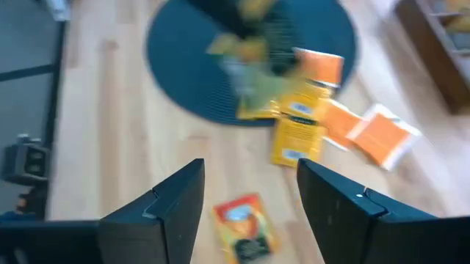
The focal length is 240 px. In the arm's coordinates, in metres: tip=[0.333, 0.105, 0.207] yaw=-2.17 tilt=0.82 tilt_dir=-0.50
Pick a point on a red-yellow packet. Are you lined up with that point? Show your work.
Red-yellow packet: pixel (246, 225)
Going straight down, the gripper lands at: (258, 218)
Gap right in the picture: about -0.016 m
Gap up in the picture: about -0.009 m
Picture right, in the arm's axes = (cos(yaw), sin(yaw)) = (cos(-2.17), sin(-2.17)) = (-0.564, -0.826)
Picture up, in the arm's axes = (-sin(yaw), cos(yaw)) = (0.826, -0.564)
Move = gap right * picture right + gap up * picture up = -0.016 * (-0.564, -0.826) + (-0.009) * (0.826, -0.564) = (0.002, 0.018) m
Goal = tip + move = (0.333, 0.105) + (0.002, 0.018) = (0.335, 0.123) m
Length of the move = sqrt(0.002^2 + 0.018^2) = 0.018 m
Lined up (within 0.02 m)? 0.018 < 0.02, so yes
